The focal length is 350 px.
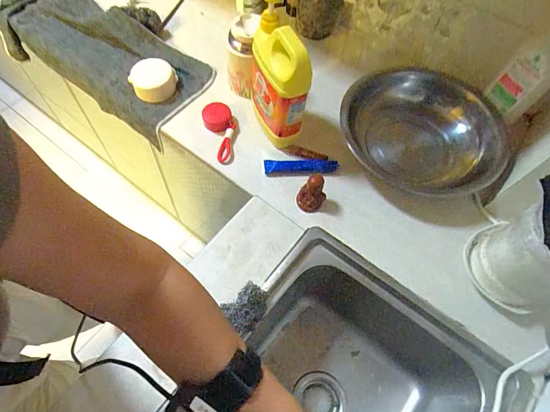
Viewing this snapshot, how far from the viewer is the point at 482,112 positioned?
699mm

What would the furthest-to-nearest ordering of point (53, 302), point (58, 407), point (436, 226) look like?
point (436, 226) → point (53, 302) → point (58, 407)

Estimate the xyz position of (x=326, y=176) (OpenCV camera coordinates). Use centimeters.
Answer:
(9.9, -5.6, 70.0)

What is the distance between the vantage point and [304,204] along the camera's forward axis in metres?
0.662

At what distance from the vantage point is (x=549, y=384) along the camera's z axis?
0.556 meters

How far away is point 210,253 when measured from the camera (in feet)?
2.011

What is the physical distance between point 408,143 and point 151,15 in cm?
65.1

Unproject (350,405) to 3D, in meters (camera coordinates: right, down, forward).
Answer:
(0.149, 0.401, 0.702)

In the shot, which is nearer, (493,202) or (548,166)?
(548,166)

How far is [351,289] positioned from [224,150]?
1.279 feet

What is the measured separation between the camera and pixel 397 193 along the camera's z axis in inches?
27.10

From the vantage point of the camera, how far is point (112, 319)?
312mm

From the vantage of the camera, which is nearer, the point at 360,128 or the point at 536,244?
the point at 536,244

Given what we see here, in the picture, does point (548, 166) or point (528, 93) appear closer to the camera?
point (548, 166)

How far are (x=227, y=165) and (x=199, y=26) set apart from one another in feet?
1.385

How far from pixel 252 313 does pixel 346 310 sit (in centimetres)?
27.3

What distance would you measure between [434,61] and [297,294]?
0.616 m

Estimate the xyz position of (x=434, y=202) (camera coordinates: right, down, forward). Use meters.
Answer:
(0.292, -0.006, 0.669)

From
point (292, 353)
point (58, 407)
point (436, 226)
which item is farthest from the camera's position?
point (292, 353)

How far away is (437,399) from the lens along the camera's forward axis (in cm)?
63.7

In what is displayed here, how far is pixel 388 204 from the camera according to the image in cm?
68.8

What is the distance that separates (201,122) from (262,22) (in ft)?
0.725

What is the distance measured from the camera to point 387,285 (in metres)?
0.615
